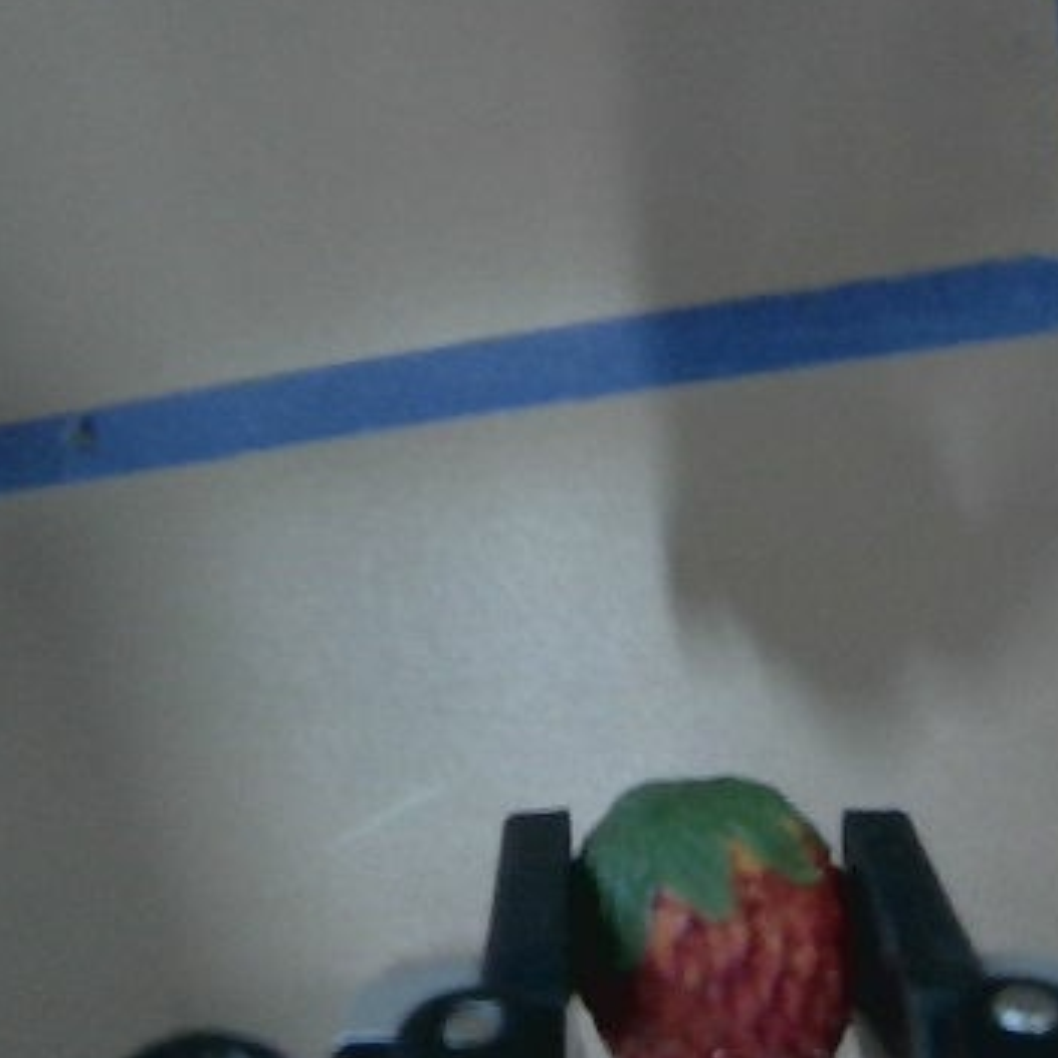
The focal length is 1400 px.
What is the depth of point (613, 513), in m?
0.18
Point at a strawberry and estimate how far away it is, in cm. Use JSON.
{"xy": [712, 963], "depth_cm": 12.8}
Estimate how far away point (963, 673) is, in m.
0.18
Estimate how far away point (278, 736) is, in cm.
20.1
